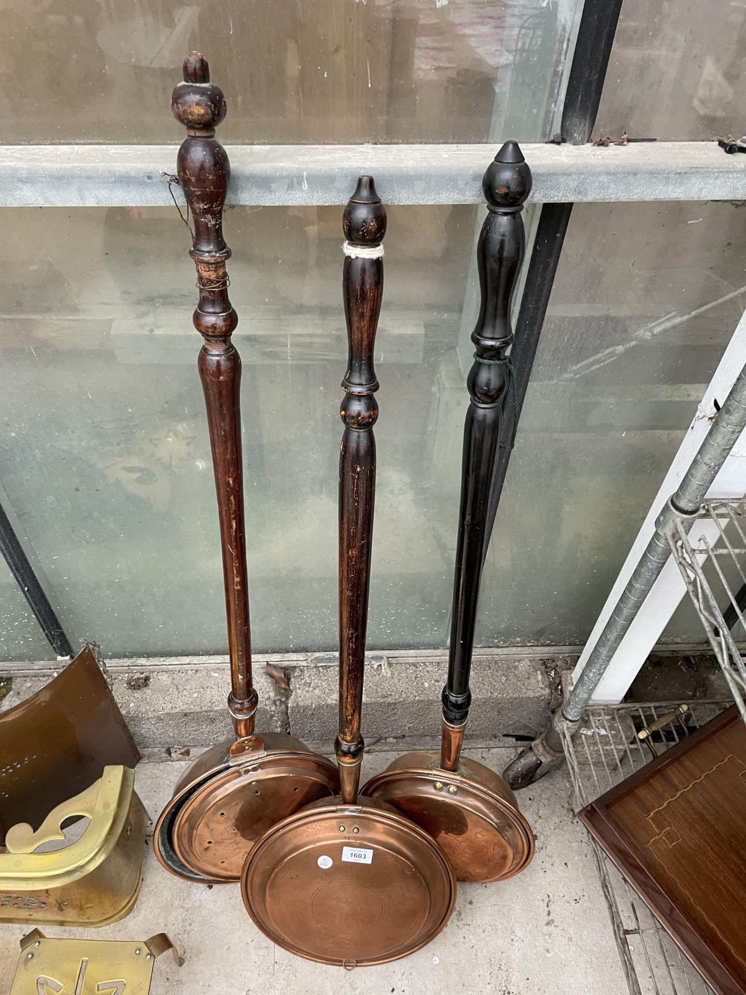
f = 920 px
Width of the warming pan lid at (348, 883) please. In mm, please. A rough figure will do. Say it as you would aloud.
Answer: three hundred five millimetres
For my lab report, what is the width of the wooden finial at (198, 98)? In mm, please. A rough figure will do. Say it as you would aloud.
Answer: forty-nine millimetres
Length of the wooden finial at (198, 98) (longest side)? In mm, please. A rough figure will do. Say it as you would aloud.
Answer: seventy-eight millimetres
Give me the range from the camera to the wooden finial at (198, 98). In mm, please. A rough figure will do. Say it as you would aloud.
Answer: eight hundred fifty-four millimetres
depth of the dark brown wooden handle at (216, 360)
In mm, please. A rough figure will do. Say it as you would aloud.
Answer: nine hundred ninety-nine millimetres
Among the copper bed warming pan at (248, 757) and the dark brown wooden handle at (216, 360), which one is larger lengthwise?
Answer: the copper bed warming pan
